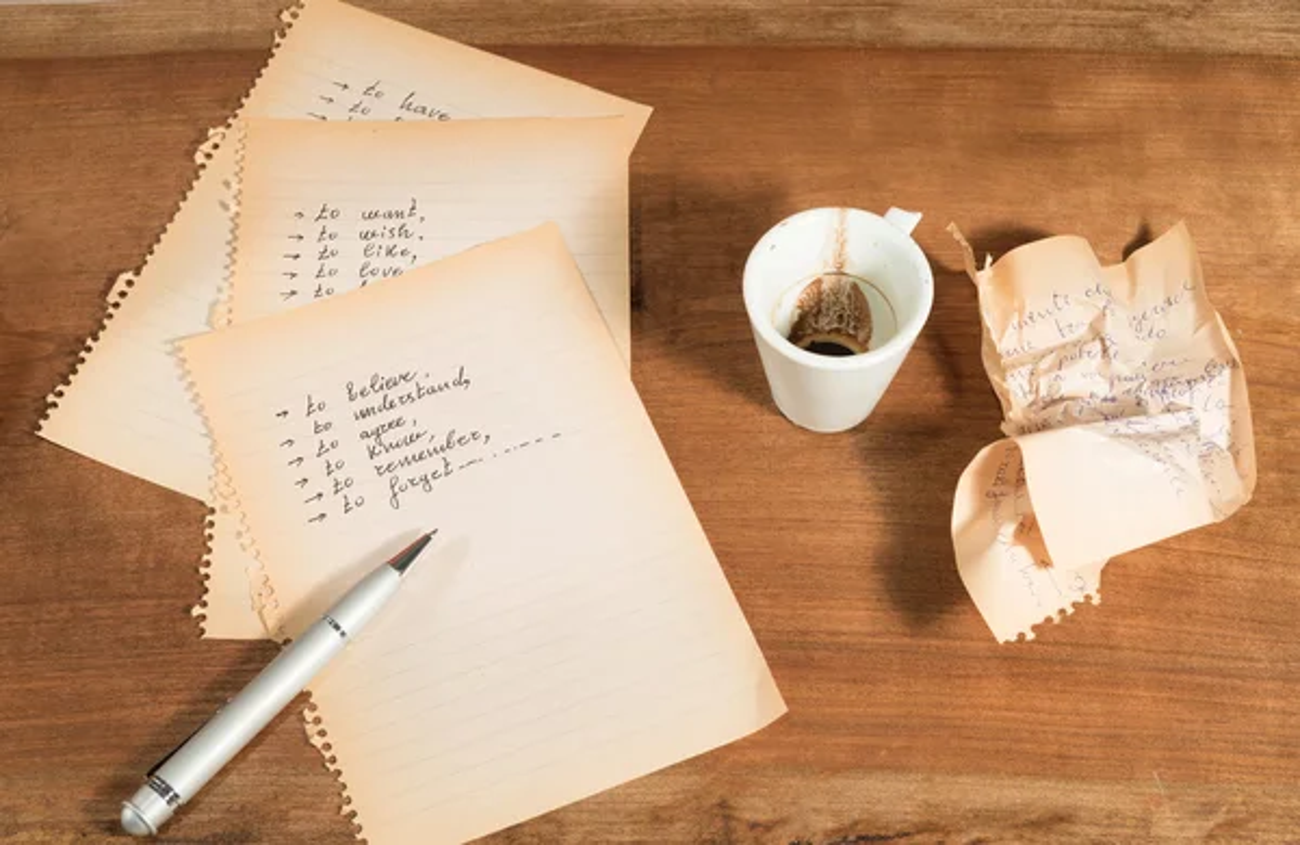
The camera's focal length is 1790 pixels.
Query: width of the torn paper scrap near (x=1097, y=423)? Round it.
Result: 9 cm.
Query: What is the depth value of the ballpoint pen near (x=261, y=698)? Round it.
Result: 57 cm.
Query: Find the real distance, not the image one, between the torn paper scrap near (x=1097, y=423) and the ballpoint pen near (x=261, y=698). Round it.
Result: 29 cm.
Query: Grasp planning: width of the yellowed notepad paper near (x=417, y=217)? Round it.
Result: 15 cm.
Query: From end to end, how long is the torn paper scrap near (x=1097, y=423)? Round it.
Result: 15 cm.
